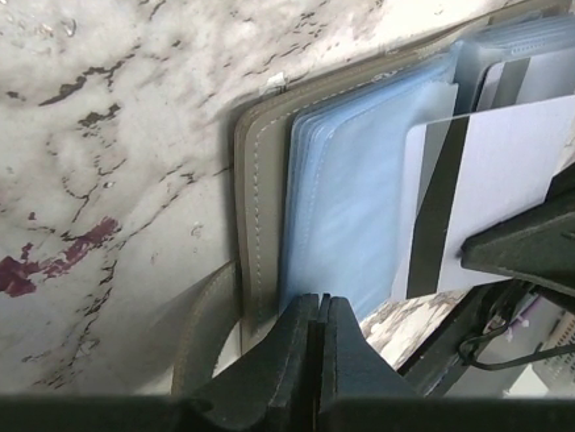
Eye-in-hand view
Which object, pixel (132, 150) or pixel (391, 63), has more distance to the camera?
Answer:
Of the pair pixel (132, 150) and pixel (391, 63), the one farther out is pixel (391, 63).
Which object, pixel (337, 348) or pixel (509, 217), has more distance to the camera?
Answer:
Of the pair pixel (337, 348) and pixel (509, 217), the one farther out is pixel (509, 217).
Please report the distance between the lens and pixel (201, 36). Answer in centimeters.
Answer:
The scene depth at pixel (201, 36) is 9.4 cm.
please estimate depth for pixel (24, 220)
Answer in centimeters.
Answer:
Pixel (24, 220) lies at roughly 8.8 cm from the camera.
Give me the range from the camera to pixel (225, 377). Answer in centimeters.
Answer:
In this image, the depth of pixel (225, 377) is roughly 8.6 cm.
Let me check the distance from pixel (132, 150) to pixel (24, 220). Answer in centimeters.
Answer:
Between pixel (132, 150) and pixel (24, 220), the distance is 2.1 cm.
